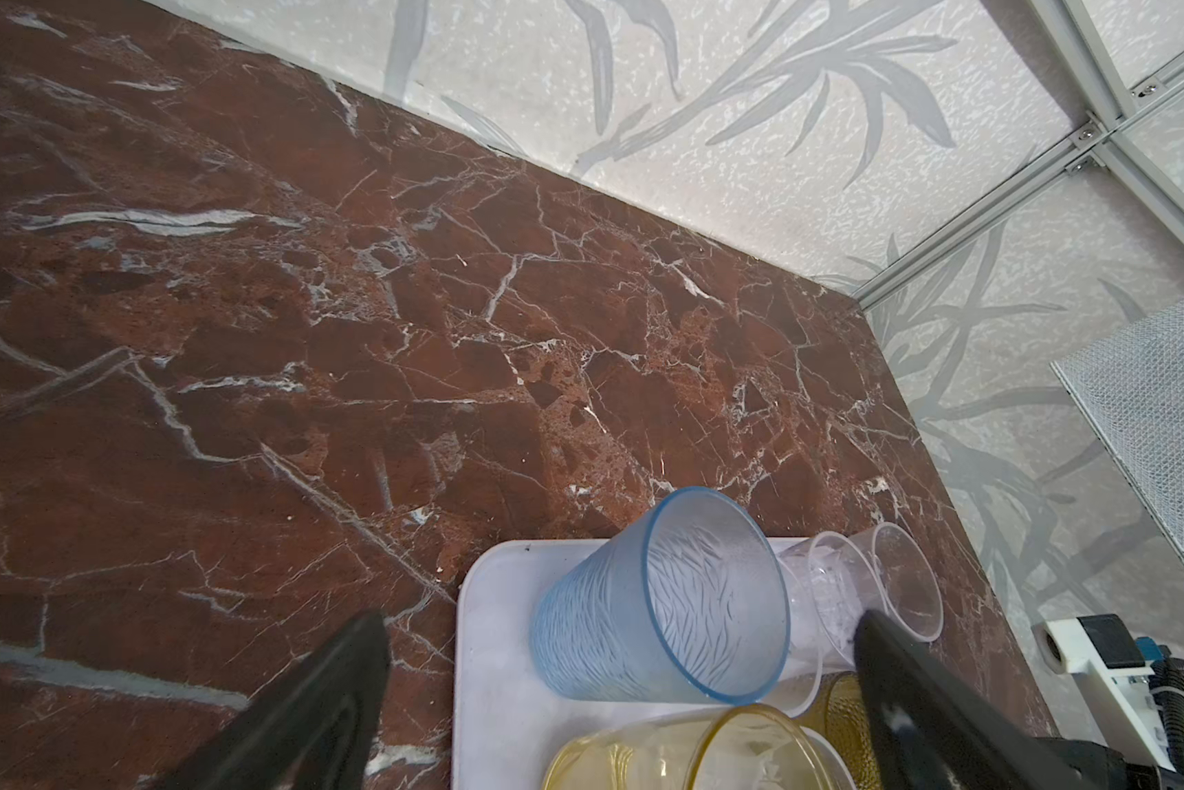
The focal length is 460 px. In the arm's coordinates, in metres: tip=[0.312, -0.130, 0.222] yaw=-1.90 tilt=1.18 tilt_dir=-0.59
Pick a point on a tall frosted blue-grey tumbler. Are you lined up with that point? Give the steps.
Tall frosted blue-grey tumbler: pixel (634, 650)
Spot straight below the gripper: (395, 707)
Offset right in the image ≈ 0.063 m
Offset up in the image ≈ 0.013 m
Image right, in the arm's axes = (cos(yaw), sin(yaw)) = (cos(-1.90), sin(-1.90)) = (-0.323, -0.946)
Image up, in the arm's axes = (-sin(yaw), cos(yaw)) = (0.946, -0.323)
Move = offset right × image right + offset up × image up = 0.063 × (-0.323, -0.946) + 0.013 × (0.946, -0.323) = (-0.008, -0.064) m
New position = tip + move = (0.312, -0.130) + (-0.008, -0.064) = (0.304, -0.194) m
Length of the move = √((-0.008)² + (-0.064)²) = 0.064 m
Lined up (within 0.02 m)? 0.064 ≥ 0.02, so no
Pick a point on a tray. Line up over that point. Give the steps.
Tray: pixel (515, 722)
Spot straight below the gripper: (395, 707)
Offset right in the image ≈ 0.064 m
Offset up in the image ≈ -0.006 m
Image right, in the arm's axes = (cos(yaw), sin(yaw)) = (cos(-1.90), sin(-1.90)) = (-0.323, -0.946)
Image up, in the arm's axes = (-sin(yaw), cos(yaw)) = (0.946, -0.323)
Move = offset right × image right + offset up × image up = 0.064 × (-0.323, -0.946) + (-0.006) × (0.946, -0.323) = (-0.026, -0.059) m
New position = tip + move = (0.312, -0.130) + (-0.026, -0.059) = (0.286, -0.189) m
Length of the move = √((-0.026)² + (-0.059)²) = 0.064 m
Lined up to begin with (within 0.02 m)? 0.064 ≥ 0.02, so no
